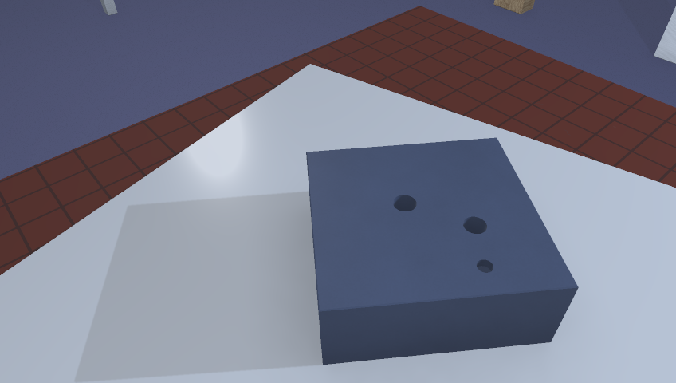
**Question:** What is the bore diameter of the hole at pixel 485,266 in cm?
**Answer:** approx. 0.7 cm

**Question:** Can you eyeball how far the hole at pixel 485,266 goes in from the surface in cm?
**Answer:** approx. 0.4 cm

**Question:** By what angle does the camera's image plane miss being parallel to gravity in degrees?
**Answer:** approx. 43 degrees

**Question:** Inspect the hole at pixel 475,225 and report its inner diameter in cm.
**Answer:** approx. 1.1 cm

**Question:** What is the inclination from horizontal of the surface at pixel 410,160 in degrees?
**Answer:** approx. 0 degrees

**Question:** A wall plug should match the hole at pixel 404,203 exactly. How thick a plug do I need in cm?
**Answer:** approx. 1.2 cm

